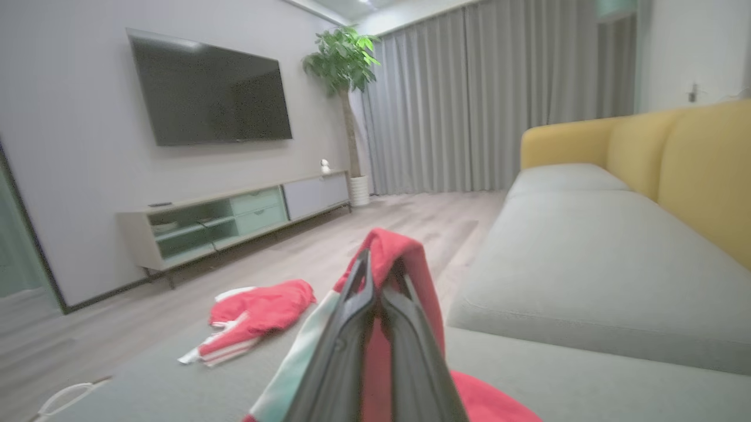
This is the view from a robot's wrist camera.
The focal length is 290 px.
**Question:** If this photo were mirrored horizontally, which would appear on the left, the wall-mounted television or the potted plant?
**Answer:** the potted plant

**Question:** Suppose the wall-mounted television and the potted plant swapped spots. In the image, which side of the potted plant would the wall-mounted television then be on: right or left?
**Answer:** right

